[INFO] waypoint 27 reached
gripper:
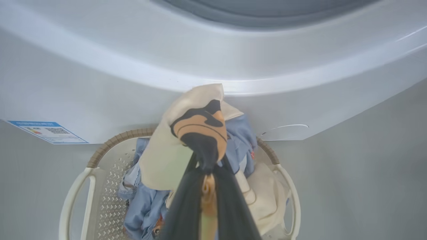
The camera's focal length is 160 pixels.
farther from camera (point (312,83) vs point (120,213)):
point (120,213)
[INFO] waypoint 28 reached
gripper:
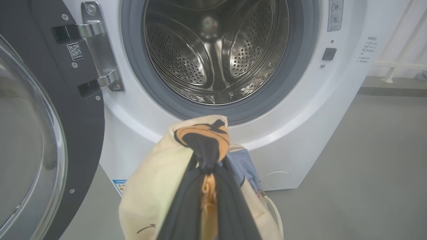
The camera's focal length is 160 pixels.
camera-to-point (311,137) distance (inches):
15.7
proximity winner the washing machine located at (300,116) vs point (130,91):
point (130,91)
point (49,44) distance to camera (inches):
6.7
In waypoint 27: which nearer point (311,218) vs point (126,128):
point (126,128)
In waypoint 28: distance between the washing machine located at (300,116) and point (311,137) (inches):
3.1
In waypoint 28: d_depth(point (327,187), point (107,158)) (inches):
7.6
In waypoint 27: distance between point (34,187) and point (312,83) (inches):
18.9
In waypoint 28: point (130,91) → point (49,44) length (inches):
5.3
